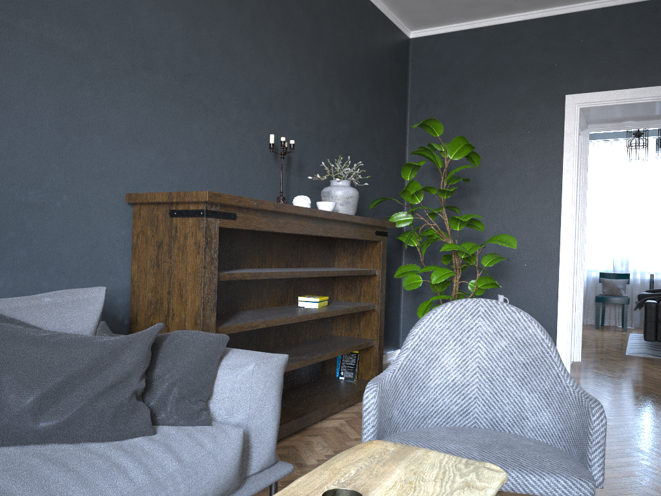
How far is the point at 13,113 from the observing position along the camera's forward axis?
2.01 m

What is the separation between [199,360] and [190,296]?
1.88ft

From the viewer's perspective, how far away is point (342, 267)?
401cm

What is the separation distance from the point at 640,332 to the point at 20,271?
799 centimetres

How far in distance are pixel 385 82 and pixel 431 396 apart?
355cm

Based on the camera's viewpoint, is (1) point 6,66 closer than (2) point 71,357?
No

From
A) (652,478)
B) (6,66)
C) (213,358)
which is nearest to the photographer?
(213,358)

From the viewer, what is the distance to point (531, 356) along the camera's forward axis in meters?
1.76

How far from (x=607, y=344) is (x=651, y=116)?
9.12 ft

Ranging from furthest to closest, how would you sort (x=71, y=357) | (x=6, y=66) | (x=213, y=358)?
(x=6, y=66) > (x=213, y=358) > (x=71, y=357)

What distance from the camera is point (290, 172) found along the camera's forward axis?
3.58 metres

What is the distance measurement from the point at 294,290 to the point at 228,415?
1.79 m

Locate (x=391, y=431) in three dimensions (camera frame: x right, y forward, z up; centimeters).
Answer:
(18, 173, -53)

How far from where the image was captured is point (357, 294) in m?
3.95

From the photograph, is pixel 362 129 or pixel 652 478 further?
pixel 362 129

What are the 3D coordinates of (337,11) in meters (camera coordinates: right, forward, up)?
(0.05, 4.06, 1.74)

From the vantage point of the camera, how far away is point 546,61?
4.70 meters

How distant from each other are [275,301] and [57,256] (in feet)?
4.75

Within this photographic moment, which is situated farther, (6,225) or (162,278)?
(162,278)

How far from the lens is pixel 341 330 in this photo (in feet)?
13.2

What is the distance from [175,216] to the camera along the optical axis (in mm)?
2346

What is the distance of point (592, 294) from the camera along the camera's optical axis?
28.5 feet

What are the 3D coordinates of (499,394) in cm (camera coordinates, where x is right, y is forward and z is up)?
(53, 181, -43)
